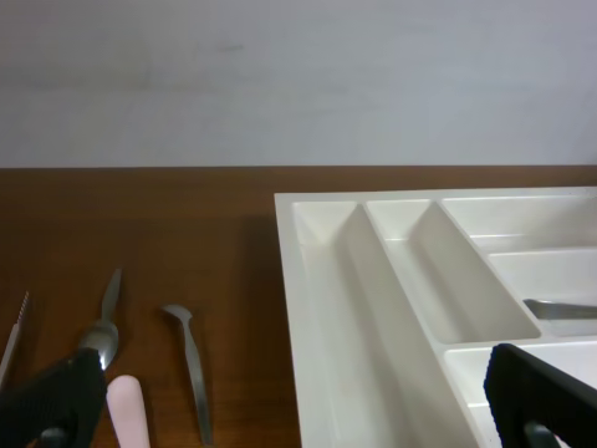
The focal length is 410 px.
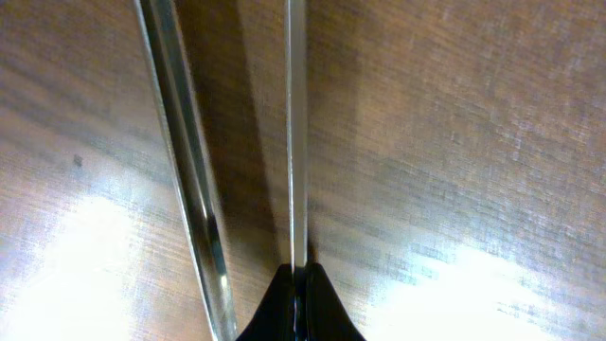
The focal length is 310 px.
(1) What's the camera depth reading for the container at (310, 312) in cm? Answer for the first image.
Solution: 28.5 cm
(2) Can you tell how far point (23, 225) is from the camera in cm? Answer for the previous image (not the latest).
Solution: 45.9 cm
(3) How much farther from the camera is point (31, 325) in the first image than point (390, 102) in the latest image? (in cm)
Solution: 24.8 cm
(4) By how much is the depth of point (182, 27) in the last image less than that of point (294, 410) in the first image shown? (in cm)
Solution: 19.8 cm
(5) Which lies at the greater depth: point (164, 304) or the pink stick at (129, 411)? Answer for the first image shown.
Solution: point (164, 304)
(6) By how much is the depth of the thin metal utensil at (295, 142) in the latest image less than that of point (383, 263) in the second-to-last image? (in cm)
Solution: 28.1 cm
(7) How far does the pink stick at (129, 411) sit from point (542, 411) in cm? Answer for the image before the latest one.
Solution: 26.2 cm
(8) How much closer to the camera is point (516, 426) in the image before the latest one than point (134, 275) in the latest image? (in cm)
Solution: 2.0 cm
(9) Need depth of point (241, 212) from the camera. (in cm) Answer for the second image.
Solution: 9.1 cm
